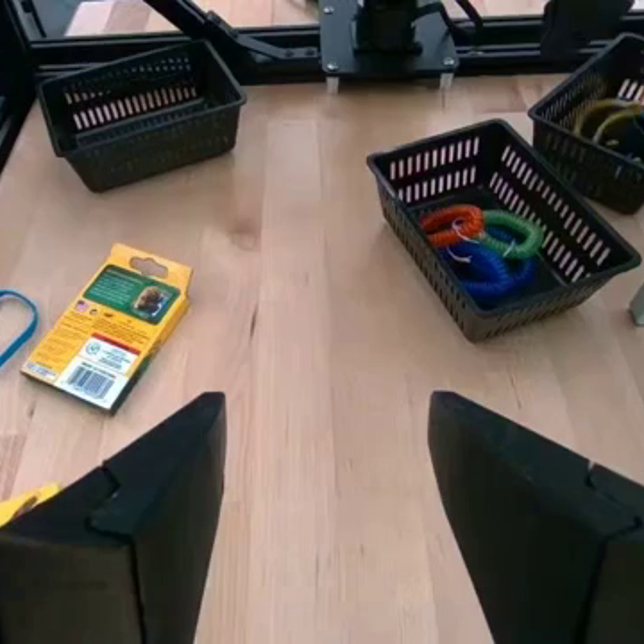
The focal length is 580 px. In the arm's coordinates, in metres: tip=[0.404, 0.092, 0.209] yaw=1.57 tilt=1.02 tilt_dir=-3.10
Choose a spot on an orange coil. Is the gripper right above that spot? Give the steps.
Orange coil: pixel (464, 231)
Going straight down, the gripper lands at: (335, 631)
Error right in the image ~ 0.101 m
Error up in the image ~ 0.234 m
Image right, in the arm's axes = (cos(yaw), sin(yaw)) = (cos(1.57), sin(1.57)) = (0.001, 1.000)
Image up, in the arm's axes = (-sin(yaw), cos(yaw)) = (-1.000, 0.001)
Move = error right * image right + error up * image up = 0.101 * (0.001, 1.000) + 0.234 * (-1.000, 0.001) = (-0.234, 0.101) m
Target = tip + move = (0.404, 0.092) + (-0.234, 0.101) = (0.170, 0.193) m
Distance to move = sqrt((-0.234)**2 + 0.101**2) = 0.255 m
Lined up (within 0.02 m)? 0.255 >= 0.02, so no
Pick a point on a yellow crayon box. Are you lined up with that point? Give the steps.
Yellow crayon box: pixel (90, 358)
Going straight down, the gripper lands at: (335, 631)
Error right in the image ~ -0.148 m
Error up in the image ~ 0.157 m
Image right, in the arm's axes = (cos(yaw), sin(yaw)) = (cos(1.57), sin(1.57)) = (0.001, 1.000)
Image up, in the arm's axes = (-sin(yaw), cos(yaw)) = (-1.000, 0.001)
Move = error right * image right + error up * image up = -0.148 * (0.001, 1.000) + 0.157 * (-1.000, 0.001) = (-0.157, -0.148) m
Target = tip + move = (0.404, 0.092) + (-0.157, -0.148) = (0.247, -0.056) m
Distance to move = sqrt((-0.157)**2 + (-0.148)**2) = 0.216 m
Lined up (within 0.02 m)? 0.216 >= 0.02, so no
